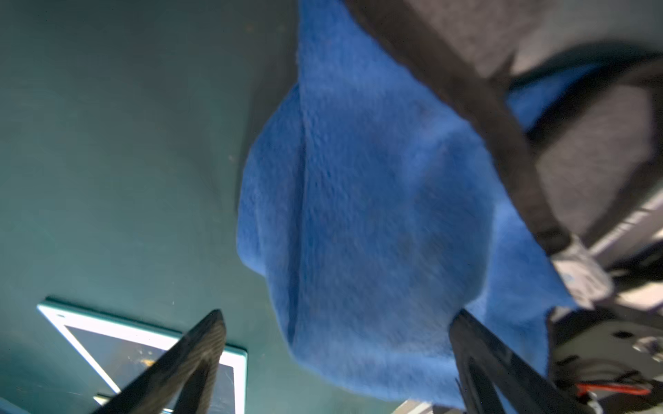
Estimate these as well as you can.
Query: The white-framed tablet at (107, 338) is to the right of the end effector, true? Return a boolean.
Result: false
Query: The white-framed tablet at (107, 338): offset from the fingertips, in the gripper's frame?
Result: left: 231 mm / down: 140 mm / forward: 87 mm
